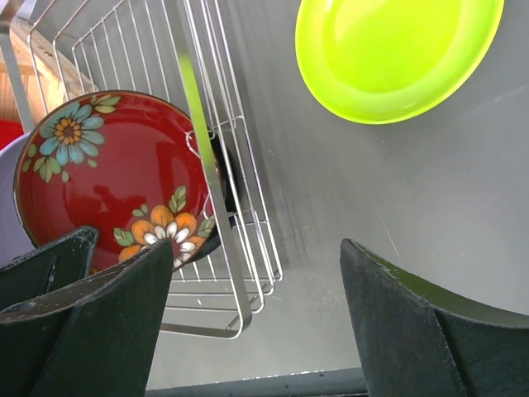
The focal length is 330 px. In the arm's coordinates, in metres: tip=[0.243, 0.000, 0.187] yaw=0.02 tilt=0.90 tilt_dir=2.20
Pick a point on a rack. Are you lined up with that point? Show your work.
Rack: at (121, 45)
Spot straight below the gripper: (372, 197)
Gap right in the image ≈ -0.354 m
Gap up in the image ≈ 0.181 m
Image right, in the arm's axes = (cos(yaw), sin(yaw)) = (cos(0.02), sin(0.02)) = (1.000, 0.020)
Image up, in the arm's axes = (-sin(yaw), cos(yaw)) = (-0.020, 1.000)
Move = gap right · image right + gap up · image up = -0.354 · (1.000, 0.020) + 0.181 · (-0.020, 1.000) = (-0.358, 0.174) m
Target = tip + move = (0.243, 0.000) + (-0.358, 0.174) = (-0.115, 0.174) m
Length of the move = √((-0.358)² + 0.174²) = 0.398 m
Lined up (within 0.02 m)? 0.398 ≥ 0.02, so no
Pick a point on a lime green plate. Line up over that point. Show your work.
Lime green plate: at (378, 61)
Spot straight below the gripper: (372, 197)
Gap right in the image ≈ 0.001 m
Gap up in the image ≈ 0.114 m
Image right, in the arm's axes = (cos(yaw), sin(yaw)) = (cos(0.02), sin(0.02)) = (1.000, 0.020)
Image up, in the arm's axes = (-sin(yaw), cos(yaw)) = (-0.020, 1.000)
Move = gap right · image right + gap up · image up = 0.001 · (1.000, 0.020) + 0.114 · (-0.020, 1.000) = (-0.001, 0.114) m
Target = tip + move = (0.243, 0.000) + (-0.001, 0.114) = (0.242, 0.114) m
Length of the move = √((-0.001)² + 0.114²) = 0.114 m
Lined up before the move (within 0.02 m)? 0.114 ≥ 0.02, so no
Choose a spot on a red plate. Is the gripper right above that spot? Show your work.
Red plate: at (109, 165)
Spot straight below the gripper: (372, 197)
Gap right in the image ≈ -0.172 m
Gap up in the image ≈ 0.027 m
Image right, in the arm's axes = (cos(yaw), sin(yaw)) = (cos(0.02), sin(0.02)) = (1.000, 0.020)
Image up, in the arm's axes = (-sin(yaw), cos(yaw)) = (-0.020, 1.000)
Move = gap right · image right + gap up · image up = -0.172 · (1.000, 0.020) + 0.027 · (-0.020, 1.000) = (-0.173, 0.024) m
Target = tip + move = (0.243, 0.000) + (-0.173, 0.024) = (0.070, 0.024) m
Length of the move = √((-0.173)² + 0.024²) = 0.175 m
Lined up (within 0.02 m)? 0.175 ≥ 0.02, so no
